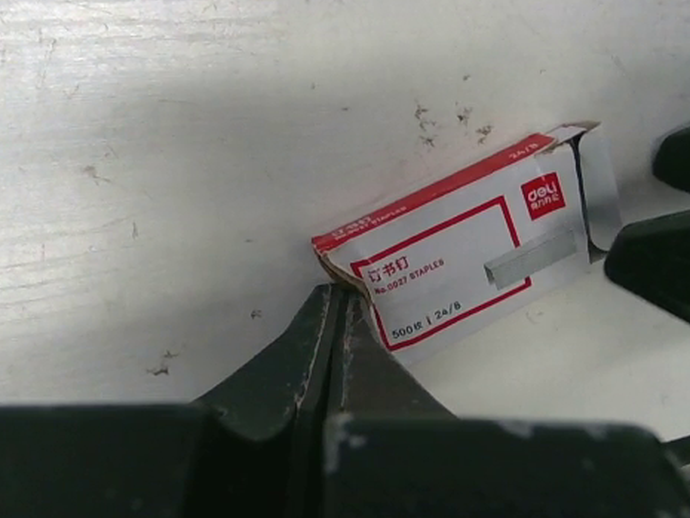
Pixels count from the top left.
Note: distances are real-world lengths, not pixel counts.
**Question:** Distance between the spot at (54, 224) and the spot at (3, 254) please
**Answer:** 1.2 cm

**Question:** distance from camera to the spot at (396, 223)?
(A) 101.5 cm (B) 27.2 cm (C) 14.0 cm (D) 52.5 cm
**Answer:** (C)

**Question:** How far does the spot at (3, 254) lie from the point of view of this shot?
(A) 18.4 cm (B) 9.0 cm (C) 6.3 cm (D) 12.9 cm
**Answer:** (D)

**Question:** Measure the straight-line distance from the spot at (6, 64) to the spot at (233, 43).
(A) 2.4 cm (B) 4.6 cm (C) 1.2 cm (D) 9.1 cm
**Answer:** (B)

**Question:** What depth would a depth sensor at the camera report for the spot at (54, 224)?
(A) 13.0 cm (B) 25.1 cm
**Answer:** (A)

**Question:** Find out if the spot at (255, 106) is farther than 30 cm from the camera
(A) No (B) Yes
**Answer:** (A)

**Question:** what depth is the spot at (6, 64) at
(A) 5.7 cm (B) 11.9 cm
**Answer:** (B)

